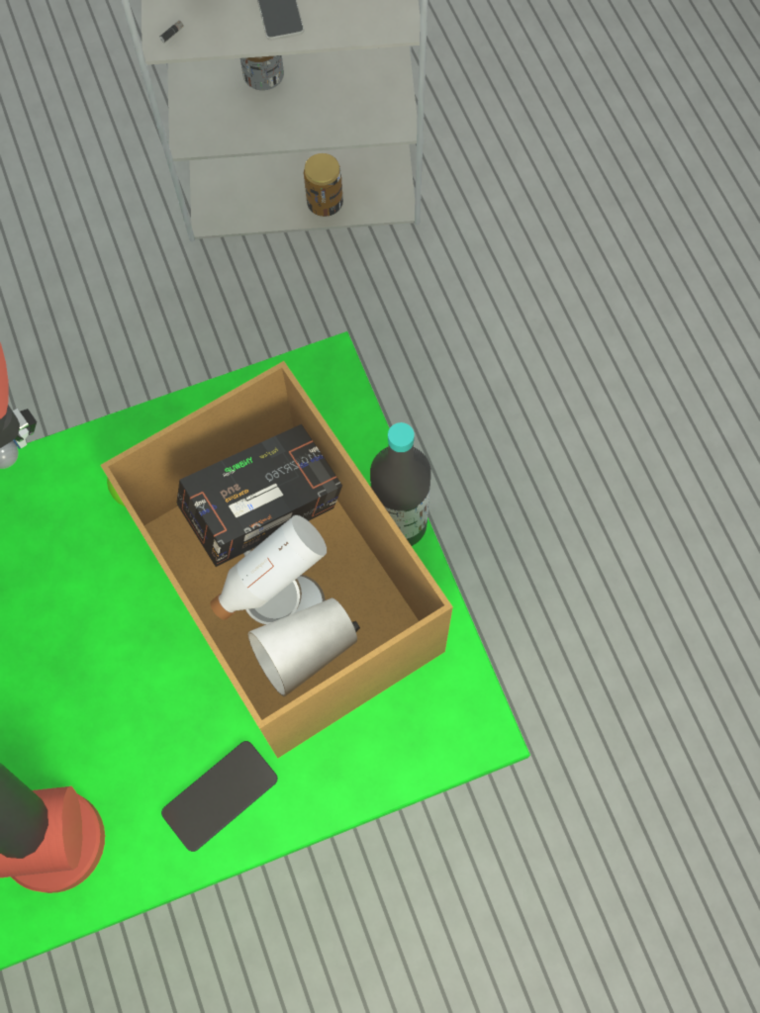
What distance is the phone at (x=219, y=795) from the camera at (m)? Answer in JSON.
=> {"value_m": 1.51}
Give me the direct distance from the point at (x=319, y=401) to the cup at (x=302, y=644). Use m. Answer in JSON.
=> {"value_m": 0.44}
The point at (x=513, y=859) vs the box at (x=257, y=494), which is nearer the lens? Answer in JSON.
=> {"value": "box at (x=257, y=494)"}
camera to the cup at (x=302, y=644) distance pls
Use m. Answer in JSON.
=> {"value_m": 1.42}
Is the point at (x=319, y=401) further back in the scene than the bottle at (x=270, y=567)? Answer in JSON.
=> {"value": true}
